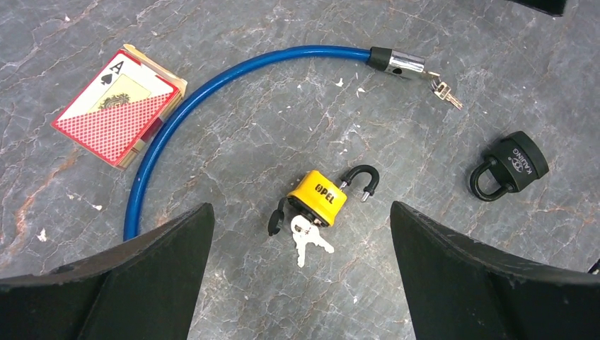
Question: From the camera's view, to reach the playing-card box at pixel (111, 120), which way must the black padlock travel horizontally?
Answer: Left.

Question: I need to know whether the playing-card box at pixel (111, 120) is narrow enough for fingers that open to 8.1 in. Is it?
Answer: Yes.

Question: Given a 1.1 in finger opening, is the black padlock narrow enough?
Answer: No.

